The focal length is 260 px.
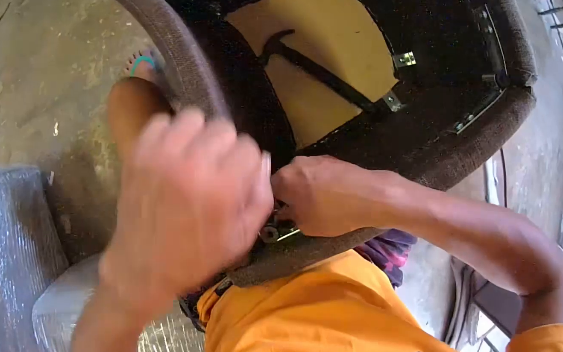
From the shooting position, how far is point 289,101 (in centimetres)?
57.3

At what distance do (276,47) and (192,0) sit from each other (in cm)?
26.8

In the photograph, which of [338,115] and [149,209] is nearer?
[149,209]

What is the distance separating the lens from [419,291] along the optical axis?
1086mm

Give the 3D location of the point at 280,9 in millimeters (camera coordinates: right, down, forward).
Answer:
(0, -383, 516)

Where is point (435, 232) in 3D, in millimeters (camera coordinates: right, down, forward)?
(127, 44, 186)

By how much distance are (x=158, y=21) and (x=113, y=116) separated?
0.618 feet

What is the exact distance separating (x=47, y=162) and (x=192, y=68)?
0.951 meters

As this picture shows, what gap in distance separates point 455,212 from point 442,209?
0.014m

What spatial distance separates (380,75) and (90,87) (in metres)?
0.919

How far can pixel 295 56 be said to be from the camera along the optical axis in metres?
0.546

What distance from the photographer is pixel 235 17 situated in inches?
21.11

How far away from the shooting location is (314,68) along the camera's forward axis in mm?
545

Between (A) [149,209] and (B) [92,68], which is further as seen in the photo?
(B) [92,68]

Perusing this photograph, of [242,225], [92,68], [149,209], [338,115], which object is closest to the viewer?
[149,209]

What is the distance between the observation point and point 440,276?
1.071m

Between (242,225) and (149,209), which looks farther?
(242,225)

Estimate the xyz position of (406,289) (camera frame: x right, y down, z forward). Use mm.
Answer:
(610, 537, 1081)

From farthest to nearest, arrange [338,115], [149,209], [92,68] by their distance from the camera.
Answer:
[92,68] → [338,115] → [149,209]

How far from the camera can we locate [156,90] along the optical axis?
0.353 meters

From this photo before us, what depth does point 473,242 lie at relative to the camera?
17.1cm

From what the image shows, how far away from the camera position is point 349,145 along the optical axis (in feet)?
1.939

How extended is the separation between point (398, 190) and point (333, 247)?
0.103 m
